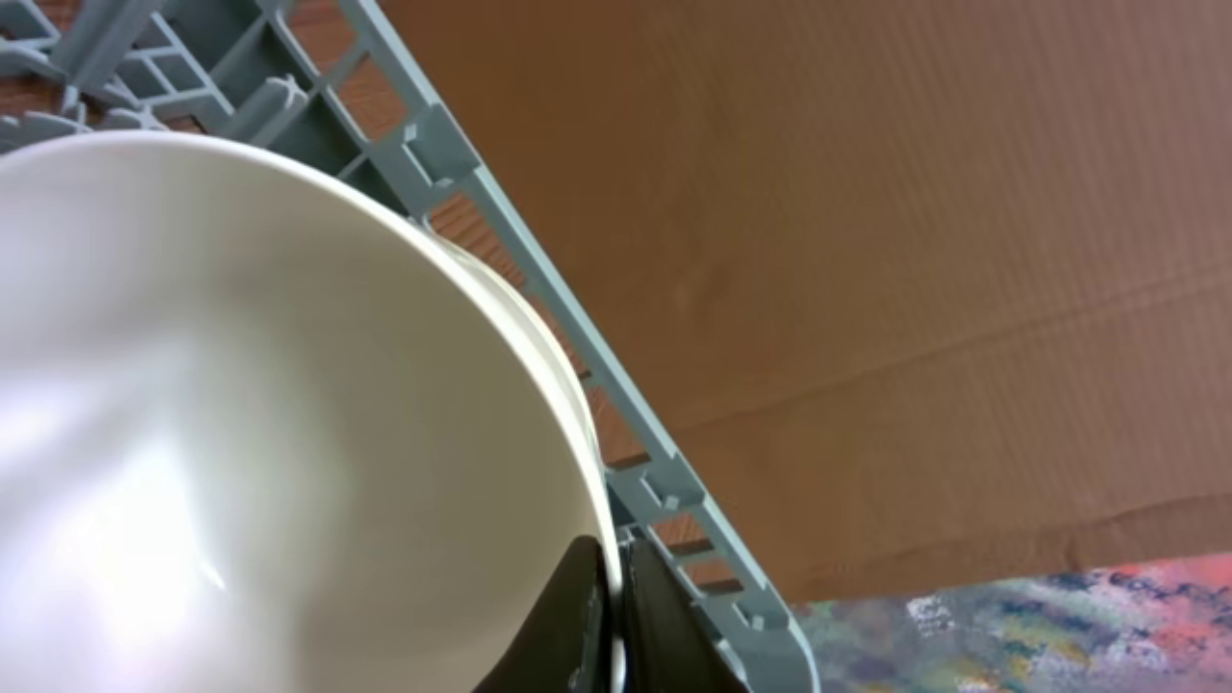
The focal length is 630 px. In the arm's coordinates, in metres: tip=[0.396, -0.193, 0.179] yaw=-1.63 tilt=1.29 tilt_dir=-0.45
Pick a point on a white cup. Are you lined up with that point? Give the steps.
White cup: at (301, 482)
Spot straight below the gripper: (298, 648)
Offset right in the image ≈ -0.017 m
Offset up in the image ≈ 0.029 m
Image right, in the arm's axes = (cos(yaw), sin(yaw)) = (cos(-1.63), sin(-1.63)) = (-0.059, -0.998)
Image up, in the arm's axes = (-sin(yaw), cos(yaw)) = (0.998, -0.059)
Move = offset right × image right + offset up × image up = -0.017 × (-0.059, -0.998) + 0.029 × (0.998, -0.059) = (0.030, 0.015) m
New position = tip + move = (0.396, -0.193) + (0.030, 0.015) = (0.426, -0.178) m
Distance to move = √(0.030² + 0.015²) = 0.034 m
Lined up (within 0.02 m)? 0.034 ≥ 0.02, so no
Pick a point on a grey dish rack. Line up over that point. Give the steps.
Grey dish rack: at (164, 60)
Spot straight below the gripper: (298, 648)
Offset right in the image ≈ -0.087 m
Offset up in the image ≈ 0.206 m
Image right, in the arm's axes = (cos(yaw), sin(yaw)) = (cos(-1.63), sin(-1.63)) = (-0.059, -0.998)
Image up, in the arm's axes = (-sin(yaw), cos(yaw)) = (0.998, -0.059)
Move = offset right × image right + offset up × image up = -0.087 × (-0.059, -0.998) + 0.206 × (0.998, -0.059) = (0.211, 0.075) m
New position = tip + move = (0.396, -0.193) + (0.211, 0.075) = (0.607, -0.118) m
Distance to move = √(0.211² + 0.075²) = 0.224 m
Lined up before moving (within 0.02 m)? 0.224 ≥ 0.02, so no
